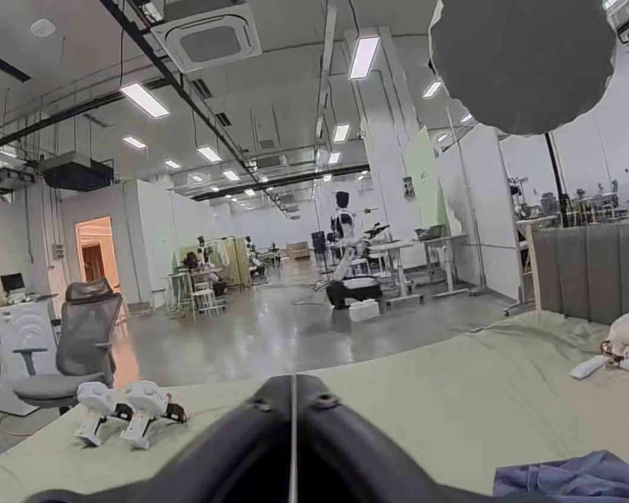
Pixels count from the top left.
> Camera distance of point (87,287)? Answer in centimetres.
201 cm
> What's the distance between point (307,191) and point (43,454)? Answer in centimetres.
735 cm
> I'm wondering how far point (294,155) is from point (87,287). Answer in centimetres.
662 cm
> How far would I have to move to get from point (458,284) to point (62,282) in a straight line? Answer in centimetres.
781 cm
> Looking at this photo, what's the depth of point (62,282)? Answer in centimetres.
624 cm
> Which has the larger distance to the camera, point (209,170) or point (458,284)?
Point (209,170)
